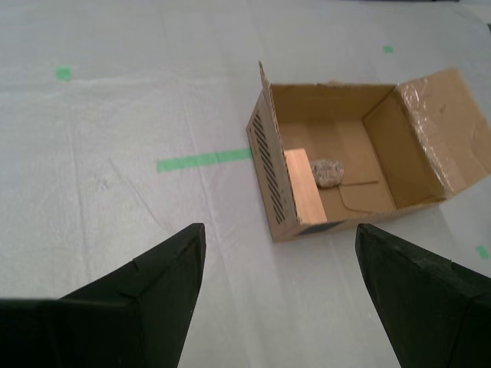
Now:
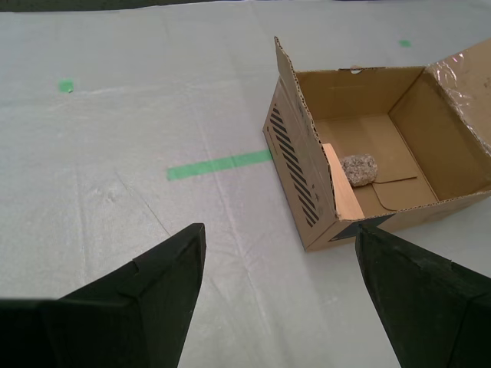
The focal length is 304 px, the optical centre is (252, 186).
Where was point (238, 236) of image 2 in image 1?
[217, 225]
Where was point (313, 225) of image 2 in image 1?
[280, 222]
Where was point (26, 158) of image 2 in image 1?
[28, 143]
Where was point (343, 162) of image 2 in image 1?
[314, 166]
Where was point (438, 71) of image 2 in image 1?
[405, 92]
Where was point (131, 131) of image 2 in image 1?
[125, 123]
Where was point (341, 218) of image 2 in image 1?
[301, 222]
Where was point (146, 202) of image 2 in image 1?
[137, 190]
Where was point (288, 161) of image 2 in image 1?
[265, 164]
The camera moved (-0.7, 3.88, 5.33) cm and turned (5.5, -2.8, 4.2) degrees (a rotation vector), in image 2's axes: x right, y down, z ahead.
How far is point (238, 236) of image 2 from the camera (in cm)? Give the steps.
Match in image 1: (217, 225)
Lens distortion: small
Without the rotation = (217, 225) rotated by (-5.5, 2.8, -4.2) degrees = (236, 257)
Shift in y = 257 − 236 = 21 px
Pixels from centre = 257 − 186 = 71 px
Depth = (focal length × move down − pixels from centre × move ahead) / shift = (304 × 3.88 − 71 × 5.33) / 21 = (1179.52 − 378.43) / 21 = 801.09 / 21 = 38.1 cm
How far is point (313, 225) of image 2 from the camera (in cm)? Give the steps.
Match in image 1: (280, 222)
Lens distortion: small
Without the rotation = (280, 222) rotated by (-5.5, 2.8, -4.2) degrees = (299, 250)
Shift in y = 250 − 225 = 25 px
Pixels from centre = 250 − 186 = 64 px
Depth = (focal length × move down − pixels from centre × move ahead) / shift = (304 × 3.88 − 64 × 5.33) / 25 = (1179.52 − 341.12) / 25 = 838.4 / 25 = 33.5 cm
